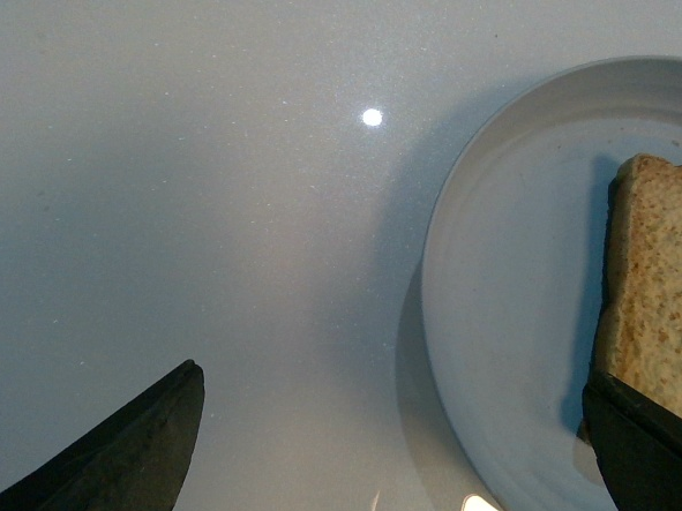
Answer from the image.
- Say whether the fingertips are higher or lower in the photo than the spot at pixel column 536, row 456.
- higher
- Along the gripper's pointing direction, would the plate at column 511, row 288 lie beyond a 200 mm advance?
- no
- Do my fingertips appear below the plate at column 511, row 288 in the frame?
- yes
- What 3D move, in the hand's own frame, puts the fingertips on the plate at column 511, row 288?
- right 56 mm / down 23 mm / forward 78 mm
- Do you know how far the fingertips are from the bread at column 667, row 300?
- 118 mm
